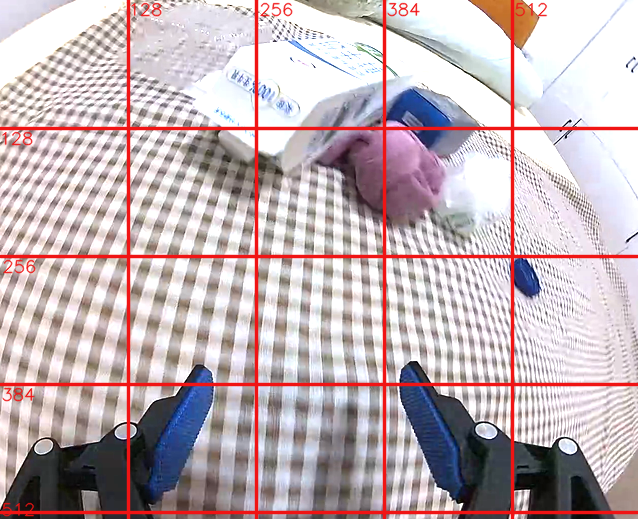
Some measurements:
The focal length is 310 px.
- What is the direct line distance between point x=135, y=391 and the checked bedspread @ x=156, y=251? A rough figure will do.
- 8 centimeters
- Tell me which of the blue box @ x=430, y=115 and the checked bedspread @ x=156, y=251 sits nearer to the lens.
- the checked bedspread
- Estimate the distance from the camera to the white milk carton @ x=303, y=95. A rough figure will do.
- 18 centimeters
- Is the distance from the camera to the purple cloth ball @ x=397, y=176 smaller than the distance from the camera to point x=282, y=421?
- no
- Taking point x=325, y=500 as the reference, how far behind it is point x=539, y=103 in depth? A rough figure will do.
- 147 centimeters
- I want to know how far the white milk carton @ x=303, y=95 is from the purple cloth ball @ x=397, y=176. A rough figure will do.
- 9 centimeters
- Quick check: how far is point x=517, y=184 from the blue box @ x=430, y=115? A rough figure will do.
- 34 centimeters
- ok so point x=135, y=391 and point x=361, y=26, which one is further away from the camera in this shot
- point x=361, y=26
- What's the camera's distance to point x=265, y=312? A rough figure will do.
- 17 centimeters
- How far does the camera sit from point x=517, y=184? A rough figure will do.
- 50 centimeters
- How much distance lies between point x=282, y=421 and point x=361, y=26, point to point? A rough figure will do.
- 96 centimeters
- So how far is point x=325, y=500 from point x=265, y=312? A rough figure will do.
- 11 centimeters
